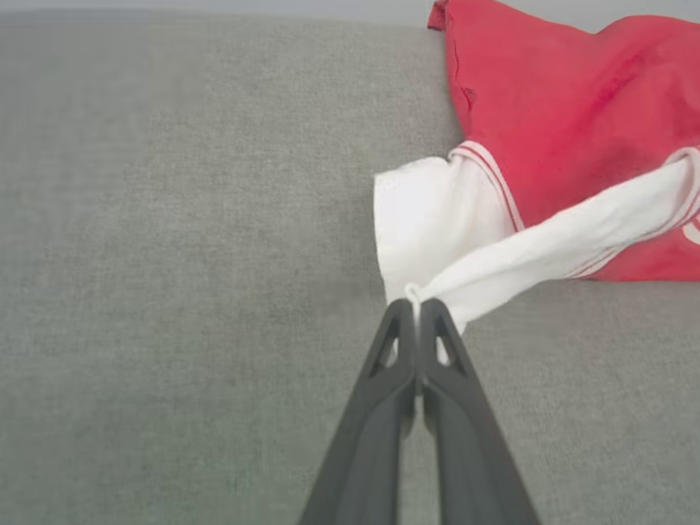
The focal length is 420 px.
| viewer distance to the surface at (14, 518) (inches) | 7.0 |
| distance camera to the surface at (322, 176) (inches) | 9.7 |
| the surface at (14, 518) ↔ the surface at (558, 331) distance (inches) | 9.4 |
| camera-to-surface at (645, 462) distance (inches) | 7.2 |
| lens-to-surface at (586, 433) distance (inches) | 7.3 |
